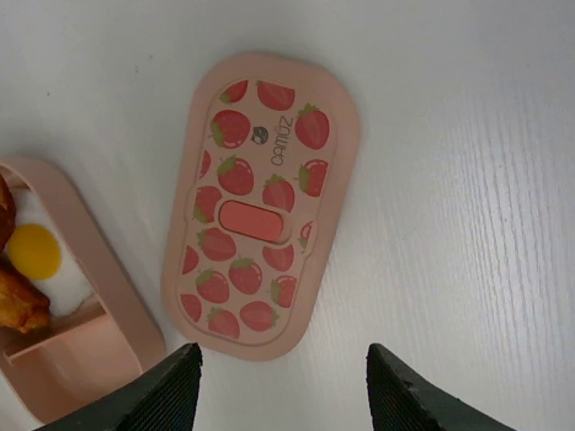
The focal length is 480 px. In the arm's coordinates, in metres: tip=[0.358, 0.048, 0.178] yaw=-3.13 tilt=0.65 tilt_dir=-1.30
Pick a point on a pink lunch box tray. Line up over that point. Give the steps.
Pink lunch box tray: pixel (273, 126)
Spot straight below the gripper: (333, 253)
Gap right in the picture ≈ -0.035 m
Gap up in the picture ≈ 0.076 m
Picture right, in the arm's axes = (cos(yaw), sin(yaw)) = (cos(-3.13), sin(-3.13)) = (-1.000, -0.012)
Picture up, in the arm's axes = (-sin(yaw), cos(yaw)) = (0.012, -1.000)
Move = gap right × picture right + gap up × picture up = -0.035 × (-1.000, -0.012) + 0.076 × (0.012, -1.000) = (0.036, -0.076) m
Goal = tip + move = (0.358, 0.048) + (0.036, -0.076) = (0.394, -0.028) m
Length of the move = √(0.036² + (-0.076)²) = 0.084 m
Lined up before moving (within 0.02 m)? 0.084 ≥ 0.02, so no
